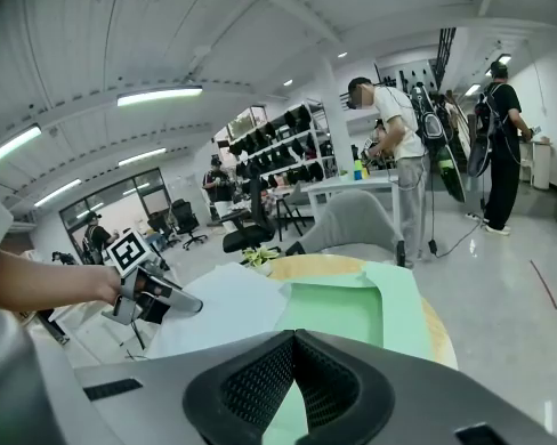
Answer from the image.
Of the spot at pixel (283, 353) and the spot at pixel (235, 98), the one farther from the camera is the spot at pixel (235, 98).
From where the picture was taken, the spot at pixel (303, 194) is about 2.67 meters away.
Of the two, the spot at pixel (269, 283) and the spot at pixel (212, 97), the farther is the spot at pixel (212, 97).
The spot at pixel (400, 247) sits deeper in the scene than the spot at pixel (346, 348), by 0.48 meters.
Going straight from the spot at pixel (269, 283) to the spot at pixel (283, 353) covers 0.26 meters.
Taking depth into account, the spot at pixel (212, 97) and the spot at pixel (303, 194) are 2.71 meters apart.
